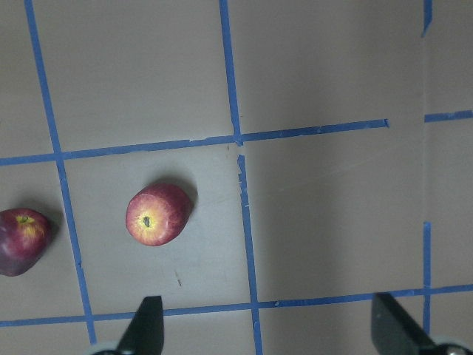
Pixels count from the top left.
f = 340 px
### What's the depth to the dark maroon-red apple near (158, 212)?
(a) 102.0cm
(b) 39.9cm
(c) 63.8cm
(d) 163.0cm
(b)

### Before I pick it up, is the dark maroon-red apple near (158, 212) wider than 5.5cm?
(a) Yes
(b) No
(a)

